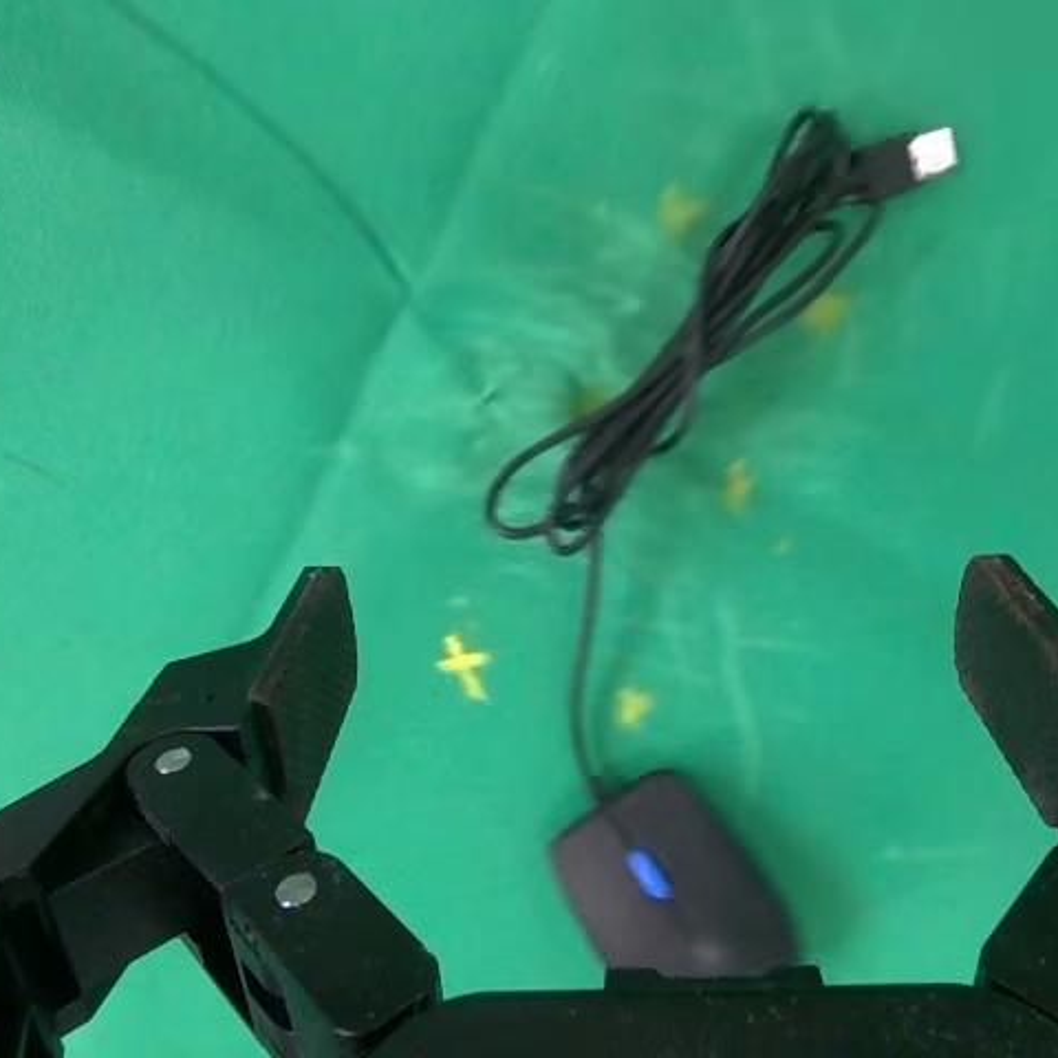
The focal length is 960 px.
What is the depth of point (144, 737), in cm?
10.4
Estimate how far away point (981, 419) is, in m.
0.316
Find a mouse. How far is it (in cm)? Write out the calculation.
Location: (679, 909)
Endpoints: (598, 950), (746, 849)
Size in the image = √((746 − 598)² + (950 − 849)²) = 179 px
Actual size ≈ 5.8 cm
Depth = focal length × actual size ÷ size in the image = 960 × 5.8 ÷ 179 = 31.1 cm
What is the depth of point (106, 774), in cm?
10.0
